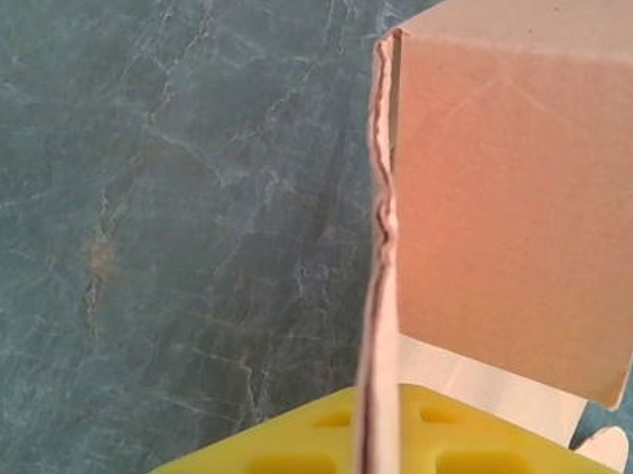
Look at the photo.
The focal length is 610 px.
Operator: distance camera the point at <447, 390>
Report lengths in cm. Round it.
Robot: 29 cm
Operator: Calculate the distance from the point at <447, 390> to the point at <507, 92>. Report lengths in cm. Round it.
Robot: 23 cm
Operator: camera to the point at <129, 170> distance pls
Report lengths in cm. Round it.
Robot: 27 cm
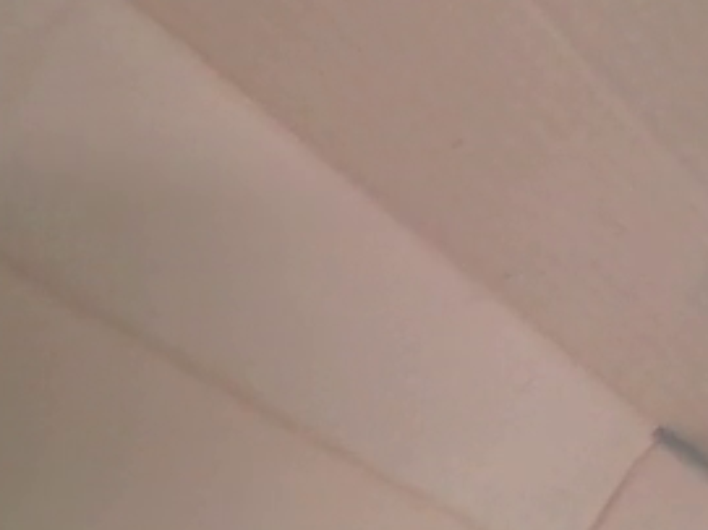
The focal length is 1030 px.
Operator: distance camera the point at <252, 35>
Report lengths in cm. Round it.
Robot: 15 cm
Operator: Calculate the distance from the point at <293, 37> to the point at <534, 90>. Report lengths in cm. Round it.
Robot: 4 cm
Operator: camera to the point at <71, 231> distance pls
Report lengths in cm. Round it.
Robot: 15 cm
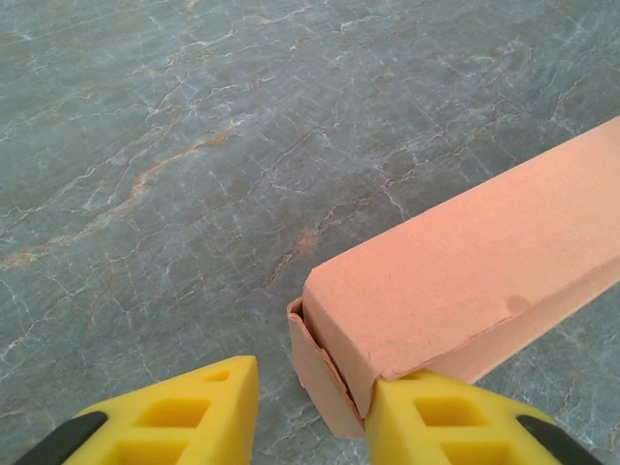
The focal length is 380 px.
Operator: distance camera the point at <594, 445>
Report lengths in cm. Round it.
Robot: 18 cm
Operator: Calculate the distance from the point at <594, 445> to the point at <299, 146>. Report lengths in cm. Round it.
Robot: 23 cm
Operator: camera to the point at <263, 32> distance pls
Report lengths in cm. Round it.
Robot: 32 cm
